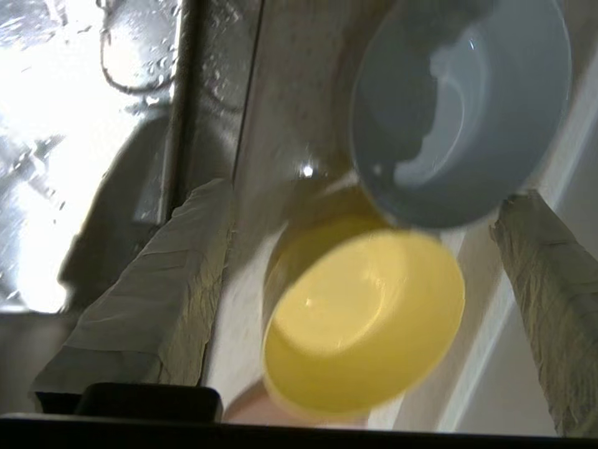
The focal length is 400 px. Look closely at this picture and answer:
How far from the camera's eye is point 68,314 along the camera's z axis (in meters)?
0.412

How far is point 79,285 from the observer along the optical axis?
0.417 meters

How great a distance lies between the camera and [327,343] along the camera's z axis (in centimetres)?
27.0

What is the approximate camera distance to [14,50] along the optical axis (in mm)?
332

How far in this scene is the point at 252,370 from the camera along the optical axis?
260 millimetres

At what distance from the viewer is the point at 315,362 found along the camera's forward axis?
26.3 cm

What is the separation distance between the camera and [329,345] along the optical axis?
0.270m
